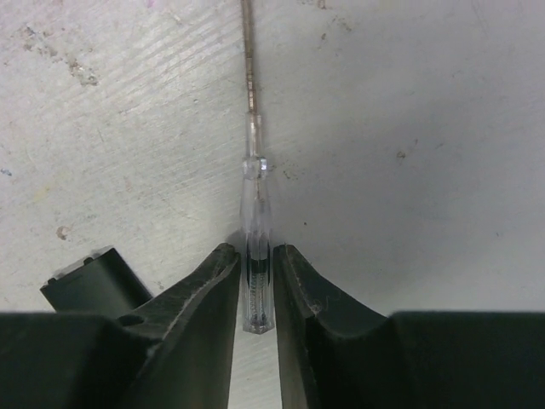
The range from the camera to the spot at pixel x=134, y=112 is 132 millimeters.
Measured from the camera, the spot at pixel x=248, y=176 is 140 millimeters away.
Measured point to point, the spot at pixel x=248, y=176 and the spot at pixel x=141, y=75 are 52 millimeters apart.
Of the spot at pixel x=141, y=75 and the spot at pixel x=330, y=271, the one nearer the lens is the spot at pixel x=141, y=75.
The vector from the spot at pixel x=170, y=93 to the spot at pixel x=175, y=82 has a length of 4 millimeters.
